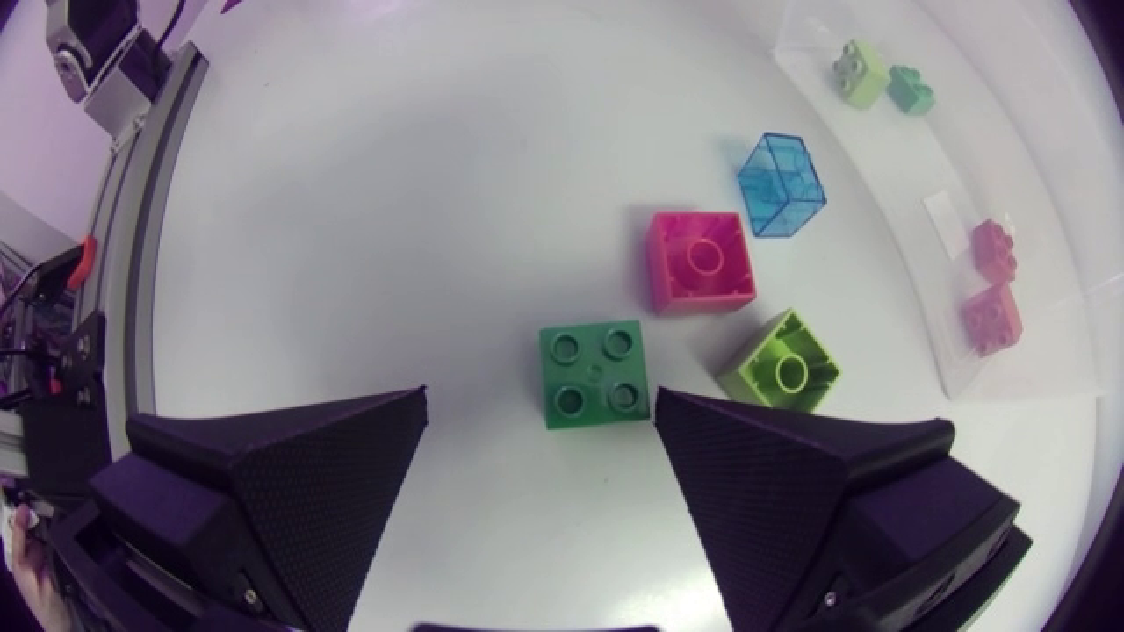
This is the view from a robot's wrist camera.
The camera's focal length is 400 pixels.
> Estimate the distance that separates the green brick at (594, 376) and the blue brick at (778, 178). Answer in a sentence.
Going straight from the green brick at (594, 376) to the blue brick at (778, 178) covers 9.9 centimetres.
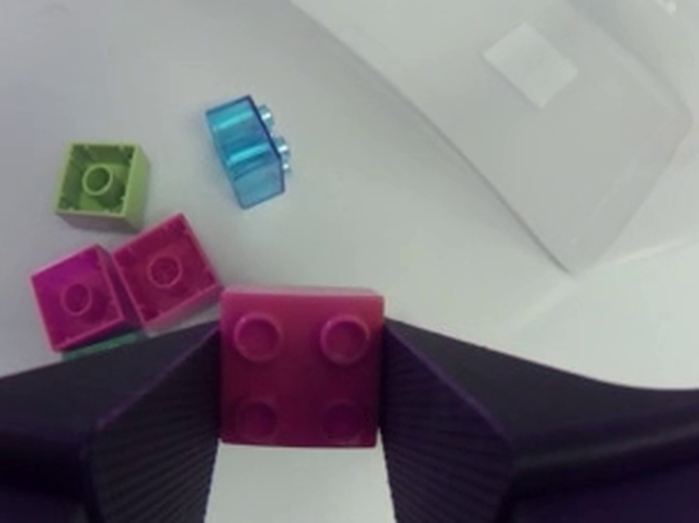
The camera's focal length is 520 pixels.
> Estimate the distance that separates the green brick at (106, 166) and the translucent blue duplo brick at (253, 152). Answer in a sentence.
Going straight from the green brick at (106, 166) to the translucent blue duplo brick at (253, 152) covers 6.7 centimetres.
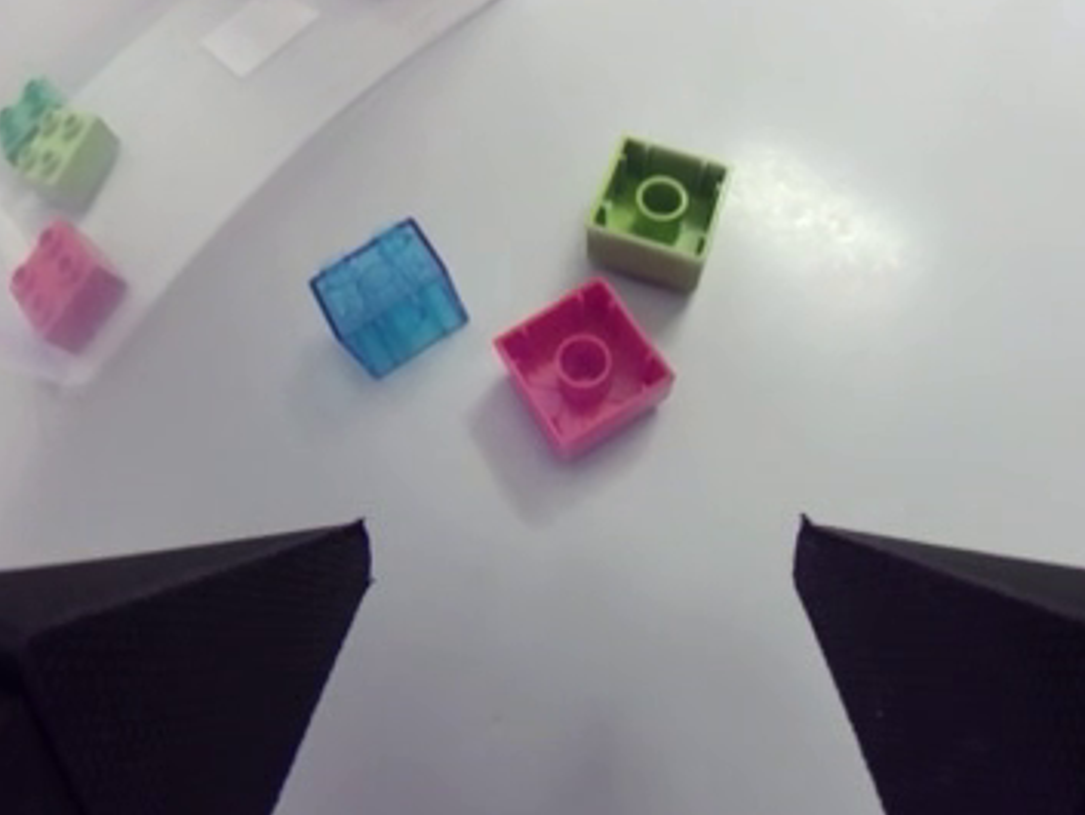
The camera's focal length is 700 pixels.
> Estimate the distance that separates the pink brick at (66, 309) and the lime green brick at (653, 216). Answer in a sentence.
Going straight from the pink brick at (66, 309) to the lime green brick at (653, 216) covers 17.9 centimetres.
